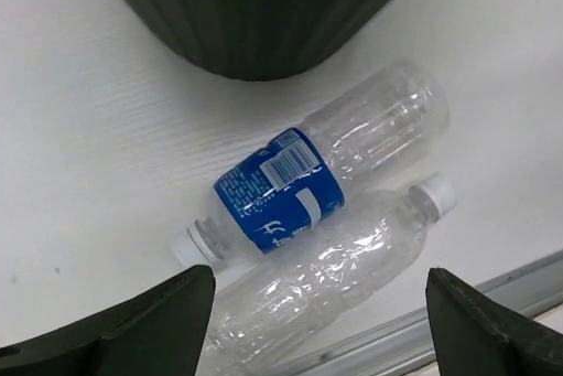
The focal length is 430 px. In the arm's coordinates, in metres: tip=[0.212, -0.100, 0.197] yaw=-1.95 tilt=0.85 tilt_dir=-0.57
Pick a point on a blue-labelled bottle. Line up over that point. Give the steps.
Blue-labelled bottle: at (318, 163)
Going straight down, the gripper lands at: (281, 242)
Offset right in the picture ≈ 0.023 m
Offset up in the picture ≈ 0.051 m
Picture right, in the arm's axes = (cos(yaw), sin(yaw)) = (cos(-1.95), sin(-1.95)) = (-0.370, -0.929)
Picture up, in the arm's axes = (-sin(yaw), cos(yaw)) = (0.929, -0.370)
Move = offset right × picture right + offset up × picture up = 0.023 × (-0.370, -0.929) + 0.051 × (0.929, -0.370) = (0.039, -0.040) m
Target = tip + move = (0.212, -0.100) + (0.039, -0.040) = (0.251, -0.140) m
Distance to move = √(0.039² + (-0.040)²) = 0.056 m
Lined up to begin with (within 0.02 m)? 0.056 ≥ 0.02, so no
